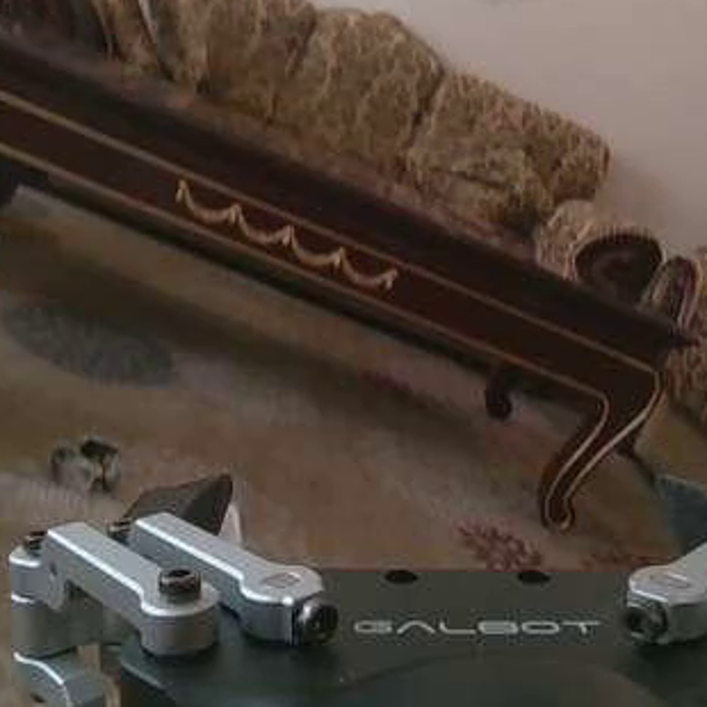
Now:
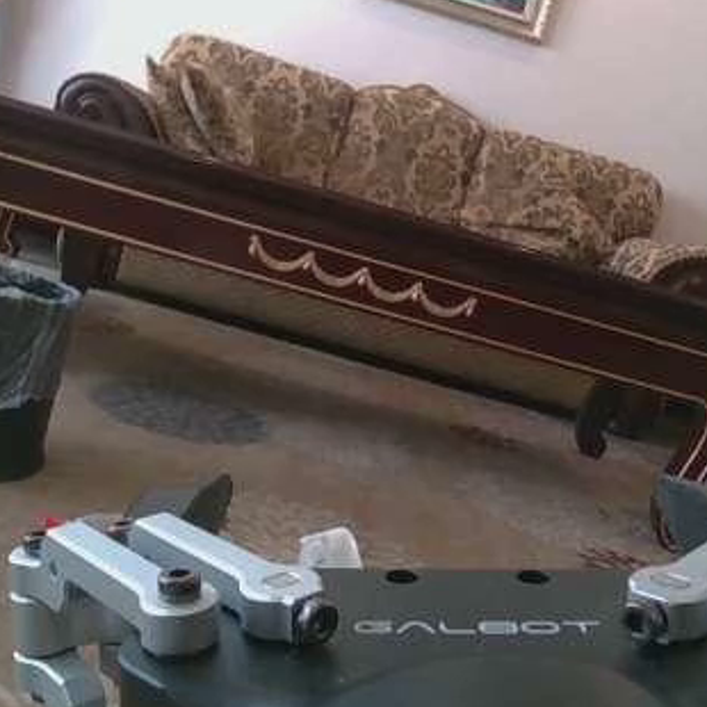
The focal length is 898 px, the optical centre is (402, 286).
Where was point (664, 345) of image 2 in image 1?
[574, 338]
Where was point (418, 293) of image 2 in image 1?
[341, 258]
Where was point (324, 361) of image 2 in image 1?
[250, 290]
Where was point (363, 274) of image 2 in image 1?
[288, 234]
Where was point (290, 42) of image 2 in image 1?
out of view
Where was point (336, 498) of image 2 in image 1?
[234, 454]
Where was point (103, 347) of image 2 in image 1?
[23, 261]
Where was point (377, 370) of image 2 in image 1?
[302, 304]
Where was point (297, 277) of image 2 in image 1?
[222, 227]
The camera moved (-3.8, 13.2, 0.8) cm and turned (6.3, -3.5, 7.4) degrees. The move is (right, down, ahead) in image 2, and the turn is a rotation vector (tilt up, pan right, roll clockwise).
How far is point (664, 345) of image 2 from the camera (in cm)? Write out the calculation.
Same point in image 1: (574, 338)
Lens distortion: small
With the camera's turn undone = (574, 338) rotated by (-6.3, 3.5, -7.4) degrees = (646, 412)
Shift in y = 412 − 345 = 67 px
Pixels from centre = 412 − 286 = 126 px
Depth = (focal length × move down − pixels from centre × move ahead) / shift = (898 × 13.2 − 126 × 0.8) / 67 = (11853.6 − 100.8) / 67 = 11752.8 / 67 = 175.4 cm
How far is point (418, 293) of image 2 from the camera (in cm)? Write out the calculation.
Same point in image 1: (341, 258)
Lens distortion: small
With the camera's turn undone = (341, 258) rotated by (-6.3, 3.5, -7.4) degrees = (399, 361)
Shift in y = 361 − 293 = 68 px
Pixels from centre = 361 − 286 = 75 px
Depth = (focal length × move down − pixels from centre × move ahead) / shift = (898 × 13.2 − 75 × 0.8) / 68 = (11853.6 − 60) / 68 = 11793.6 / 68 = 173.4 cm
